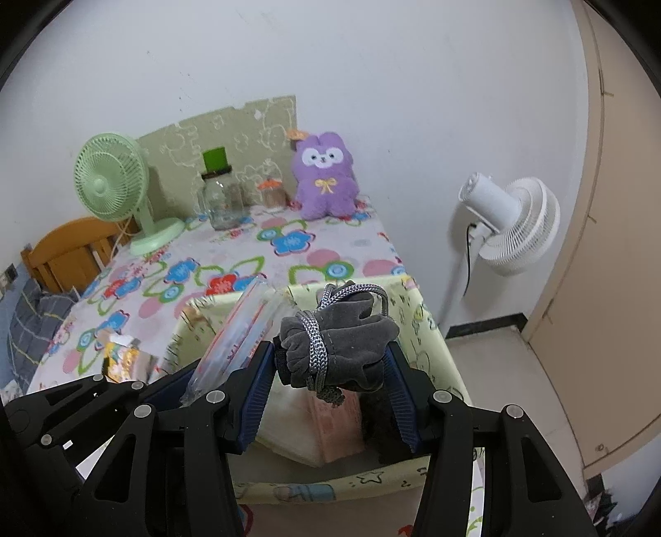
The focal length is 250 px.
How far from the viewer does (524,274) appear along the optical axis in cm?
88.2

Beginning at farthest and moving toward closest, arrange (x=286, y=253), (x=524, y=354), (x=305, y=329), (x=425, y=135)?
1. (x=524, y=354)
2. (x=425, y=135)
3. (x=286, y=253)
4. (x=305, y=329)

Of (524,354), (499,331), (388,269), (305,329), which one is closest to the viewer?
(305,329)

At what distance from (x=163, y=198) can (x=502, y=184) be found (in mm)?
1053

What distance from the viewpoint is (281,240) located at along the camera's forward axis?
0.478m

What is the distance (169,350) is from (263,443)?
0.096 metres

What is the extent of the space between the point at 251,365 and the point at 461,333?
1.242 metres

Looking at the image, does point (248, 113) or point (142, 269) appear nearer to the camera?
point (142, 269)

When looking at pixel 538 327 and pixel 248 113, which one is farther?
pixel 538 327

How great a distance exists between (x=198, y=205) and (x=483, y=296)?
3.734 feet

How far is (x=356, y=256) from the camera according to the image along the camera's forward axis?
414 millimetres

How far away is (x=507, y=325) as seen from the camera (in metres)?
1.116

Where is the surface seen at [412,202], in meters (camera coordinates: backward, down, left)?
(-0.680, -0.232, -0.240)

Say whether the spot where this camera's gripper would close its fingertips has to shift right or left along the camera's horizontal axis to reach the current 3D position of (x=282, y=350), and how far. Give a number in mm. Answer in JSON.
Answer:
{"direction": "left", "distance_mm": 22}

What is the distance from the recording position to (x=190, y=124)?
1.629ft

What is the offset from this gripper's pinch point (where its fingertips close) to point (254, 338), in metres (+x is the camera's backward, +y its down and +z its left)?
(-0.017, -0.003, 0.045)

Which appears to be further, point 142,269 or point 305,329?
point 142,269

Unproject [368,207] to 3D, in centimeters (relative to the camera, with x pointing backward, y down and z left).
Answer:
(-57.6, -17.8, -9.4)

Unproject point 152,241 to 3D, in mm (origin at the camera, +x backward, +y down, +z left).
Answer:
(-516, -104, 436)

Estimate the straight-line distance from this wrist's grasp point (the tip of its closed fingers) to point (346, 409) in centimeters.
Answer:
7.4

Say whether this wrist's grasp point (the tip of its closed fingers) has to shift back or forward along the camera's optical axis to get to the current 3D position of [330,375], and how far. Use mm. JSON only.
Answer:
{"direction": "back", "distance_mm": 23}

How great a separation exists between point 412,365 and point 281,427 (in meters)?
0.107

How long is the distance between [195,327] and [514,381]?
49.77 inches

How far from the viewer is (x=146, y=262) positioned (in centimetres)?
47.4

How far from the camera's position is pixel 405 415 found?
0.078 metres

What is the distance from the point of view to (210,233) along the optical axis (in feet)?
1.785

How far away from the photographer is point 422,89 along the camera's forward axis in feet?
1.571
